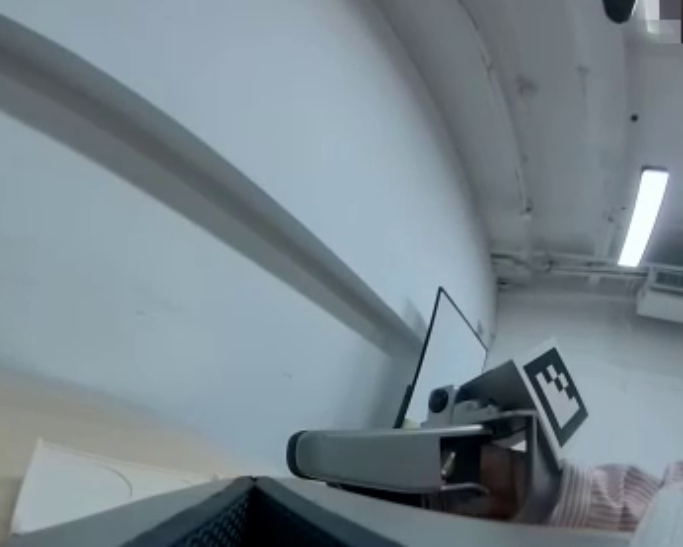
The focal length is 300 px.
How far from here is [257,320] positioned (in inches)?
39.91

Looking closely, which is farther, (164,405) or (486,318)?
(486,318)

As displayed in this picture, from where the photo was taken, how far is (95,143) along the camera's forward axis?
0.587 m

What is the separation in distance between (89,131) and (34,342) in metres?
0.565

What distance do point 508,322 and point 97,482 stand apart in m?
4.155

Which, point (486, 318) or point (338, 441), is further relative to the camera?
point (486, 318)

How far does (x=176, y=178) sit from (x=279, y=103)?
415 mm

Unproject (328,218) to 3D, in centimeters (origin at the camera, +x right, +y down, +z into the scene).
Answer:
(-4.3, -20.0, 109.7)

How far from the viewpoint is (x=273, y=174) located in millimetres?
888

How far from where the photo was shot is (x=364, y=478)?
0.130 metres

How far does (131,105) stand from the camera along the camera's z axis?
58.7 centimetres

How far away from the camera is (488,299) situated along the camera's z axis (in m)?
3.353

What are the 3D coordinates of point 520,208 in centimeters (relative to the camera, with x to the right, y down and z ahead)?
(153.7, -58.0, 254.3)

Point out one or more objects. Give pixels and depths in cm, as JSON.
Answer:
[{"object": "white lid", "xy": [93, 478], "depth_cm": 17.2}]

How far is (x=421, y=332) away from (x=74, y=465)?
5.872 ft

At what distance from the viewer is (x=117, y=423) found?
471 millimetres

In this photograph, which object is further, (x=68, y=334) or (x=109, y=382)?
(x=109, y=382)

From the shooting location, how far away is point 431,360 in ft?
4.950
